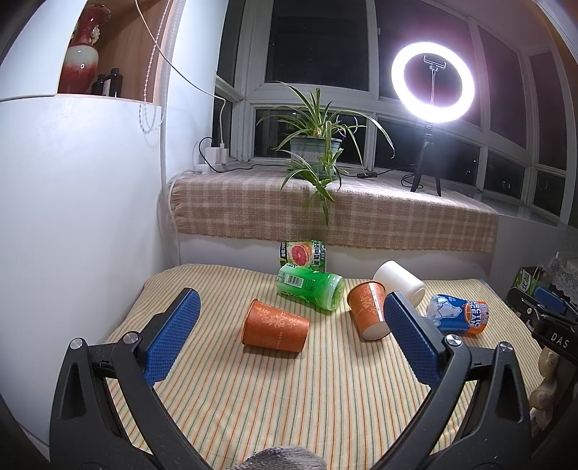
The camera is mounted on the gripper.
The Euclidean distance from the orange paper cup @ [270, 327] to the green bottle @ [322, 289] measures 126 mm.
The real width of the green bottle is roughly 54 mm.
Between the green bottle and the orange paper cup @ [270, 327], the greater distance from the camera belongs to the green bottle.
